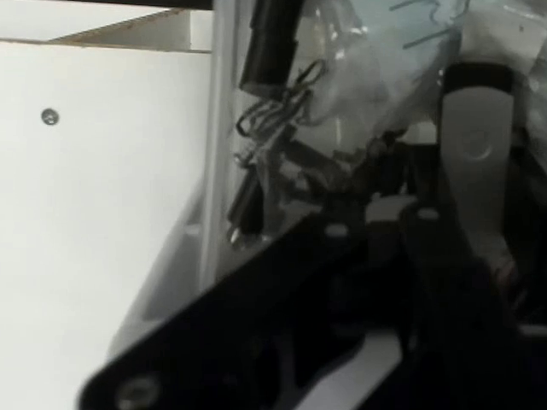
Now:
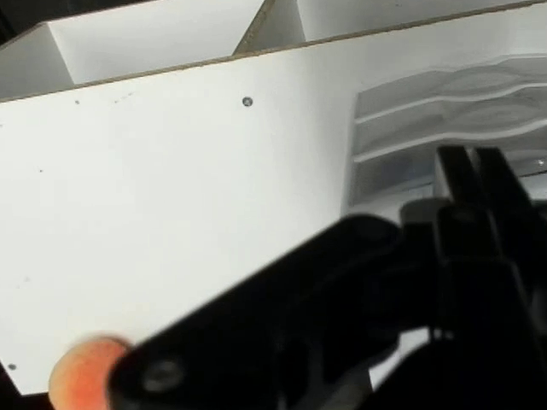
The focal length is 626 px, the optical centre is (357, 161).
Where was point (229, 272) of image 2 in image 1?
out of view
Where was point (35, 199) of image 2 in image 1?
out of view
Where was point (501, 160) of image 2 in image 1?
on the gripper
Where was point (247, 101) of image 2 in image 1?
[49, 116]
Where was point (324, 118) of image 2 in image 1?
[172, 170]
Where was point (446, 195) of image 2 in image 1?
on the gripper
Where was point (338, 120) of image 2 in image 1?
[192, 179]
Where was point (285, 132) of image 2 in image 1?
[104, 180]
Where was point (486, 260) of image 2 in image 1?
on the gripper
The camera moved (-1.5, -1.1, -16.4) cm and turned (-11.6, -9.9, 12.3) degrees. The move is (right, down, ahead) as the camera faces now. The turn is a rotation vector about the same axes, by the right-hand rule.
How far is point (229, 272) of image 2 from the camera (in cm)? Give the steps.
Match in image 1: out of view, so can't triangulate
Depth by eye ≈ 54.2 cm
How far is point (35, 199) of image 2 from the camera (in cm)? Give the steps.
Match in image 1: out of view, so can't triangulate
Depth by eye ≈ 51.0 cm
